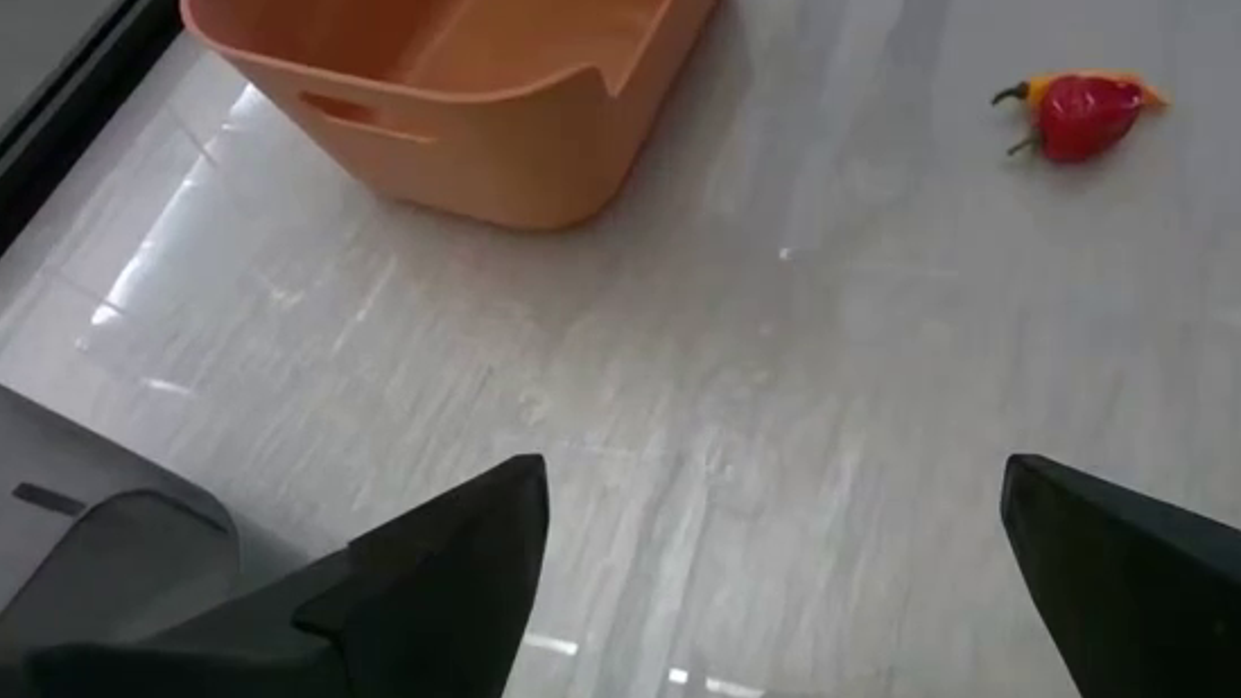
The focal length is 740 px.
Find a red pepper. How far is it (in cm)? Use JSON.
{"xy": [1090, 109], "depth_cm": 25.7}
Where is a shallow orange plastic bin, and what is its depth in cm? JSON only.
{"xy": [471, 73], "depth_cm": 31.6}
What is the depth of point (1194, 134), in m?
0.272
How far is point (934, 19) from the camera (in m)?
0.312
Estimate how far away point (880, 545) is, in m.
0.216
